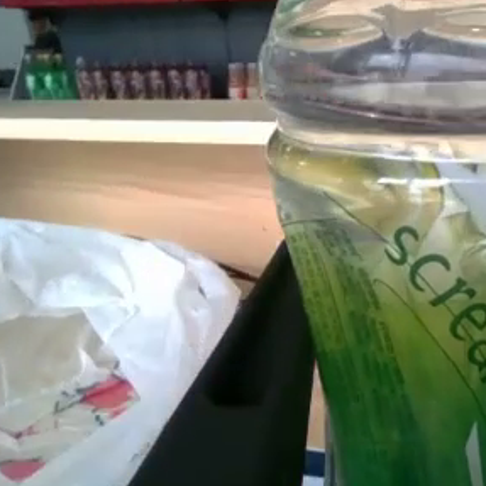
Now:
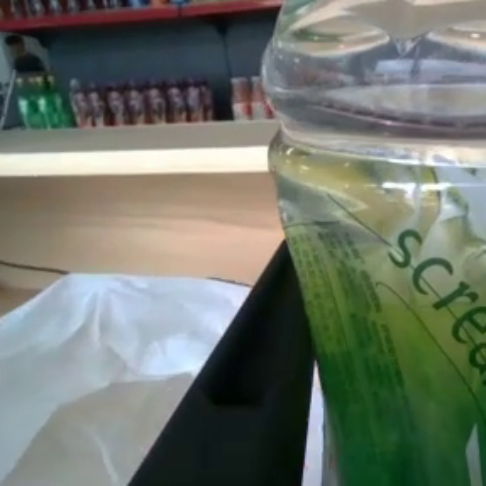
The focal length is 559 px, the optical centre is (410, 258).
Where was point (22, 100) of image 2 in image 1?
[30, 76]
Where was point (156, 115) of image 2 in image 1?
[156, 96]
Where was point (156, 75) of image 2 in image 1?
[158, 57]
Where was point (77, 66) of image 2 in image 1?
[83, 46]
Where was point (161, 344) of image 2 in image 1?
[61, 284]
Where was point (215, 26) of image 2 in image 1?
[216, 11]
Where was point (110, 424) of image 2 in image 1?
[15, 349]
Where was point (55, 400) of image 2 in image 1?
out of view
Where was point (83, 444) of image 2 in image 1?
out of view
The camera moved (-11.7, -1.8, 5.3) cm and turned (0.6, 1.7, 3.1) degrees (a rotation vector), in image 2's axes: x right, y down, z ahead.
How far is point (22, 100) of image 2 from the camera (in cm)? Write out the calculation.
In image 1: (30, 76)
Lens distortion: small
Corrected for the turn = (30, 76) rotated by (-0.6, -1.7, -3.1) degrees = (-3, 100)
Disparity in x = -3 - 22 = -25 px
Pixels from centre = -3 - 410 = -413 px
Depth = (focal length * move right - pixels from centre * move ahead) / disparity = (559 * (-11.7) - (-413) * 5.3) / (-25) = (-6540.3 - (-2188.9)) / (-25) = -4351.4 / (-25) = 174.1 cm
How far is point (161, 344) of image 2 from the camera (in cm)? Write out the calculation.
In image 1: (61, 284)
Lens distortion: small
Corrected for the turn = (61, 284) rotated by (-0.6, -1.7, -3.1) degrees = (39, 310)
Disparity in x = 39 - 161 = -122 px
Pixels from centre = 39 - 410 = -371 px
Depth = (focal length * move right - pixels from centre * move ahead) / disparity = (559 * (-11.7) - (-371) * 5.3) / (-122) = (-6540.3 - (-1966.3)) / (-122) = -4574 / (-122) = 37.5 cm
